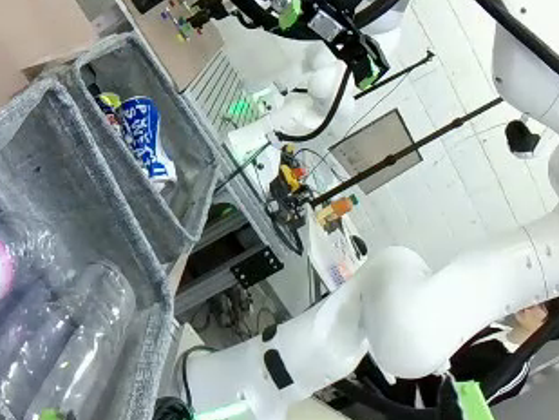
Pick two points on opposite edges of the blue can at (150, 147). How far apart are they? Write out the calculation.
Actual size ~ 11.8 cm
Edges: (134, 96), (162, 186)
Apparent size = sqrt((162 - 134)**2 + (186 - 96)**2) = 94 px
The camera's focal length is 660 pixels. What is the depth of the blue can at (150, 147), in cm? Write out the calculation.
Depth = focal length * actual size / apparent size = 660 * 11.8 / 94 = 82.9 cm
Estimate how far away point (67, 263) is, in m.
0.55
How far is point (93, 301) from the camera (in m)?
0.57
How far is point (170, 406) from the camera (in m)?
0.86
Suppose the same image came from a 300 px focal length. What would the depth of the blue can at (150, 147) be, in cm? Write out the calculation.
Depth = focal length * actual size / apparent size = 300 * 11.8 / 94 = 37.7 cm
